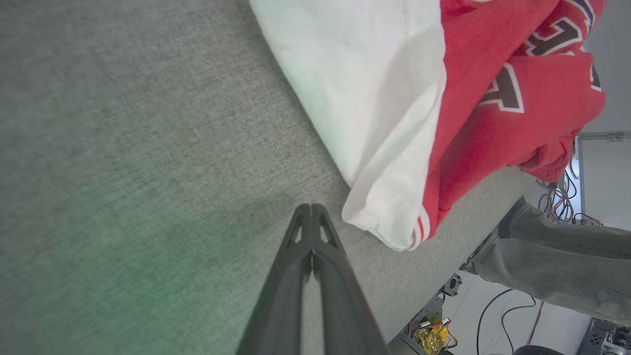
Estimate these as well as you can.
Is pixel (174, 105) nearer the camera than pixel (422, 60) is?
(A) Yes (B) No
(A)
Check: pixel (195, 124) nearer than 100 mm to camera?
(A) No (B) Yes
(B)
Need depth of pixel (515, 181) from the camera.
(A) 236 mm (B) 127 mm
(A)
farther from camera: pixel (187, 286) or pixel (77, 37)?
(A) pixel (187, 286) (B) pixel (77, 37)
(A)
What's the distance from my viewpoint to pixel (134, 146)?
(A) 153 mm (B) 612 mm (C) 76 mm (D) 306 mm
(C)
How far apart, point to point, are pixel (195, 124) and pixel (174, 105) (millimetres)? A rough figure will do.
9 mm
